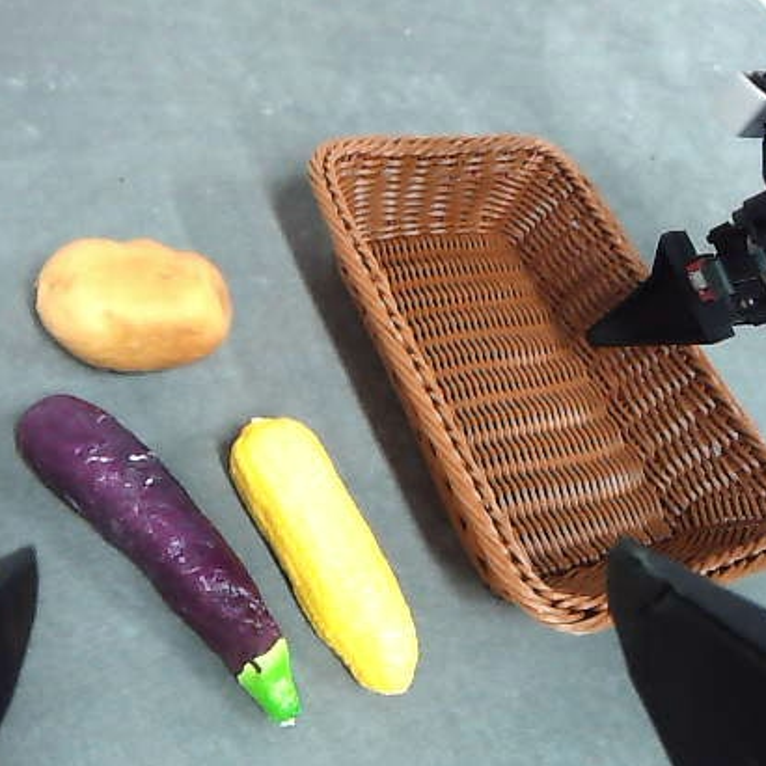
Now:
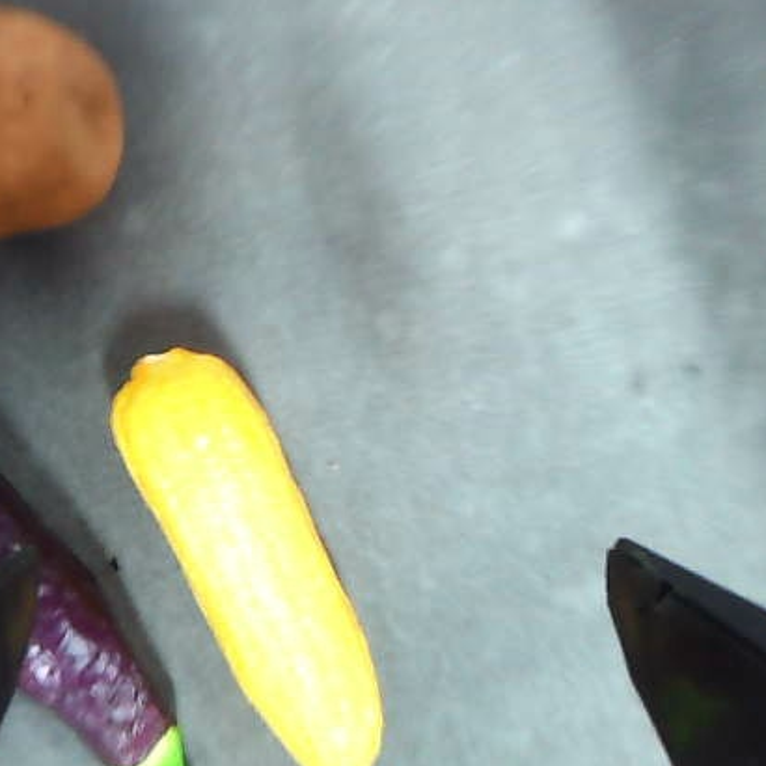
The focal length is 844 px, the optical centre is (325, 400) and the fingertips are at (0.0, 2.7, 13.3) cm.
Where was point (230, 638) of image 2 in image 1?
[310, 593]
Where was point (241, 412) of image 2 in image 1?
[313, 448]
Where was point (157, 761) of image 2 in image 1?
[275, 656]
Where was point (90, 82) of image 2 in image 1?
[219, 285]
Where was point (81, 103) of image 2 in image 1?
[217, 291]
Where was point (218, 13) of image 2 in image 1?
[268, 274]
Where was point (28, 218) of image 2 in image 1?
[189, 345]
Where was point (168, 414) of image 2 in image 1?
[269, 443]
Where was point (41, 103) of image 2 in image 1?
[203, 284]
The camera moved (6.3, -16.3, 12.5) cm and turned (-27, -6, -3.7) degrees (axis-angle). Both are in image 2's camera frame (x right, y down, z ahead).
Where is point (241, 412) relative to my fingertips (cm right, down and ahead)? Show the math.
Match in image 1: (313, 448)
Lens distortion: small
Without the rotation = (313, 448) rotated by (27, 6, 3.7) degrees = (417, 30)
Parallax in y = 30 − 412 = -382 px
Pixels from centre = 30 − 400 = -370 px
Depth = (focal length × move down − pixels from centre × move ahead) ÷ parallax = (844 × (-16.3) − (-370) × 12.5) ÷ (-382) = (-13757.2 − (-4625)) ÷ (-382) = -9132.2 ÷ (-382) = 23.9 cm
Right of the camera = (x − centre x) × depth ÷ focal length = (241 − 325) × 23.9 ÷ 844 = -2.4 cm
Down from the camera = (y − centre y) × depth ÷ focal length = (412 − 400) × 23.9 ÷ 844 = 0.3 cm
From the fingertips = (right, down, depth) − fingertips = (-2.4, 0.3, 23.9) − (0.0, 2.7, 13.3) = (-2.4, -2.4, 10.6) cm
Would closing now pinch that exact spot? no
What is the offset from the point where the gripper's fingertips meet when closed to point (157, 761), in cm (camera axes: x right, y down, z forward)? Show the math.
Match in image 1: (275, 656)
Lens distortion: small
Without the rotation = (275, 656) rotated by (27, 6, 3.7) degrees = (362, 248)
Parallax in y = 248 − 761 = -513 px
Pixels from centre = 248 − 400 = -152 px
Depth = (focal length × move down − pixels from centre × move ahead) ÷ parallax = (844 × (-16.3) − (-152) × 12.5) ÷ (-513) = (-13757.2 − (-1900)) ÷ (-513) = -11857.2 ÷ (-513) = 23.1 cm
Right of the camera = (x − centre x) × depth ÷ focal length = (157 − 325) × 23.1 ÷ 844 = -4.6 cm
Down from the camera = (y − centre y) × depth ÷ focal length = (761 − 400) × 23.1 ÷ 844 = 9.9 cm
From the fingertips = (right, down, depth) − fingertips = (-4.6, 9.9, 23.1) − (0.0, 2.7, 13.3) = (-4.6, 7.2, 9.8) cm
Would closing now pinch that exact spot? no
